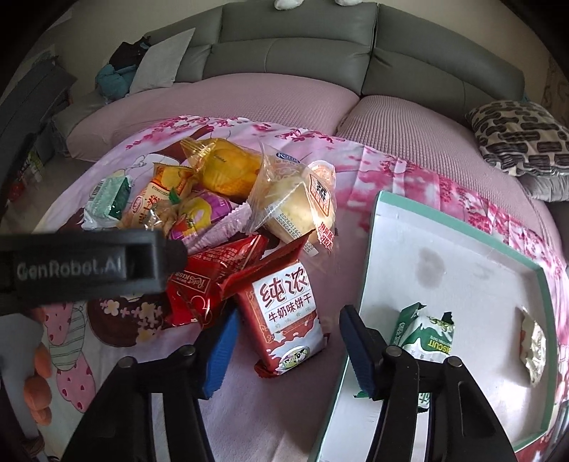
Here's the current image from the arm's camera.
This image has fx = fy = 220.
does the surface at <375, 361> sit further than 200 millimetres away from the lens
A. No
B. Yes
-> A.
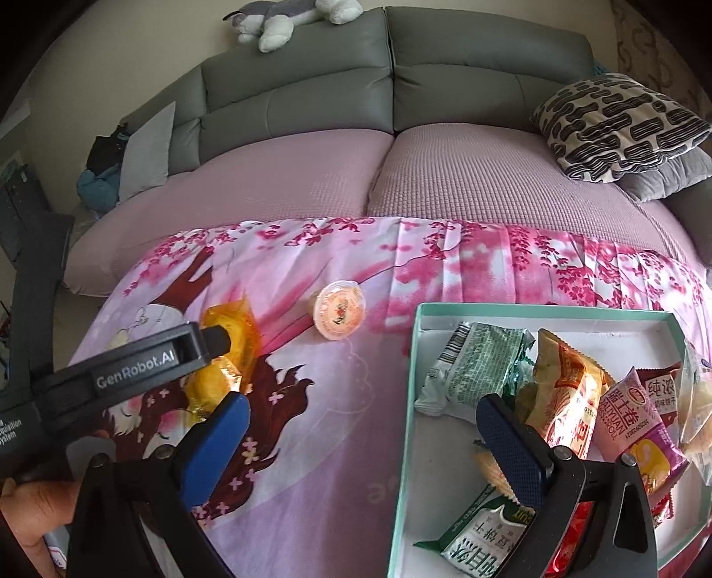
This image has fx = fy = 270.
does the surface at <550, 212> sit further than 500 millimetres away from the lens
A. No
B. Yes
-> A.
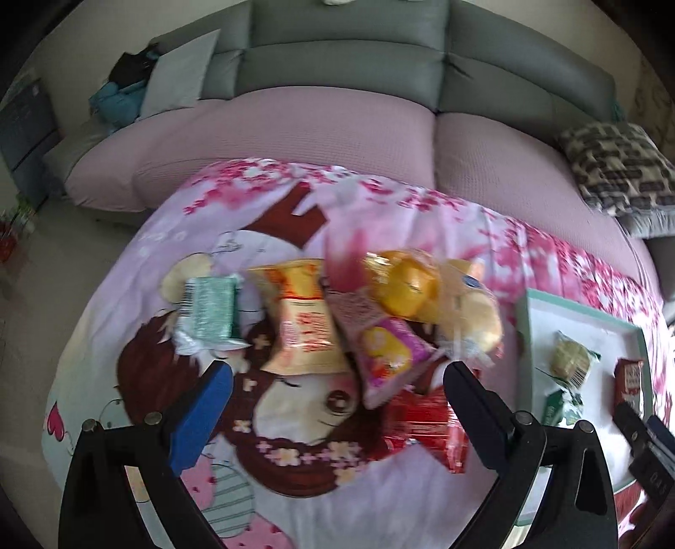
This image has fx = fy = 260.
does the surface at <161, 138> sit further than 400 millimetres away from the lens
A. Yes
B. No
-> A.
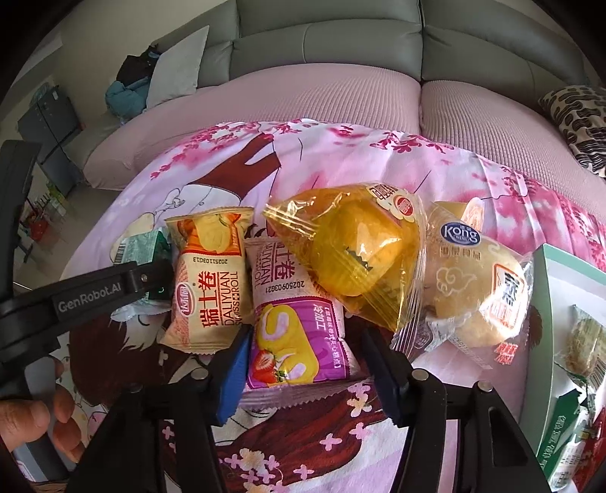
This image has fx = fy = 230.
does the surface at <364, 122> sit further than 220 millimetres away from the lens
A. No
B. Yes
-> B.
